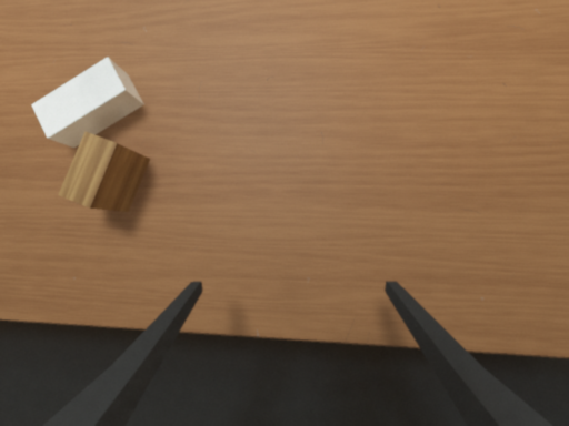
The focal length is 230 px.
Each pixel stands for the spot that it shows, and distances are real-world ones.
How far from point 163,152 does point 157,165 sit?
0.040 ft

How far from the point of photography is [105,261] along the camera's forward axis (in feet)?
0.591

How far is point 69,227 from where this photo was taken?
185 mm

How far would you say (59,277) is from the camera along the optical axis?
182 millimetres

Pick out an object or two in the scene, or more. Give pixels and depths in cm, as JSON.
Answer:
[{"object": "block", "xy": [103, 174], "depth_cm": 14.9}]

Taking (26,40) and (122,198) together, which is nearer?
(122,198)

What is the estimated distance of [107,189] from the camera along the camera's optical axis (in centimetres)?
15.6

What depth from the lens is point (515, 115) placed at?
6.42 inches

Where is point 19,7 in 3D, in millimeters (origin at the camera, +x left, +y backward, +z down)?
(239, -203, -186)

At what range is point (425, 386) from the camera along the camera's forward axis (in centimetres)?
20.9

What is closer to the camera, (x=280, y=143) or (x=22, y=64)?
(x=280, y=143)

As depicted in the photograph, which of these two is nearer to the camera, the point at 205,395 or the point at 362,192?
the point at 362,192

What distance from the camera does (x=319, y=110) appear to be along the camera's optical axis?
175mm

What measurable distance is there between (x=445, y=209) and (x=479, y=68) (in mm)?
109

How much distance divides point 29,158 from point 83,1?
0.146 meters

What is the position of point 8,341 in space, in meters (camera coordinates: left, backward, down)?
(0.329, -0.268, 0.153)

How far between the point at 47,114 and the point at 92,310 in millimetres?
154

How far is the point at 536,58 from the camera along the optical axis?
0.540 feet
